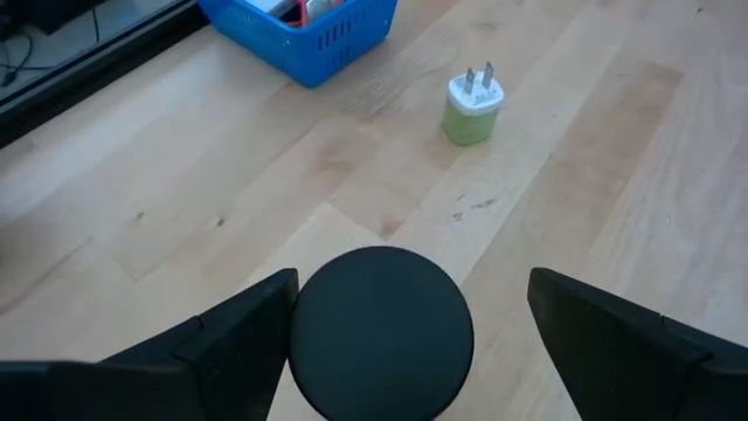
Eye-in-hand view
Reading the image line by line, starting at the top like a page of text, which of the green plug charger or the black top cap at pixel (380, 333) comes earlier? the green plug charger
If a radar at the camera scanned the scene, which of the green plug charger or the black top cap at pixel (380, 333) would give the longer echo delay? the green plug charger
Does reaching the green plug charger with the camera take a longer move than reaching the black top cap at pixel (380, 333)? yes
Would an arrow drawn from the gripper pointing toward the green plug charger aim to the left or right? right
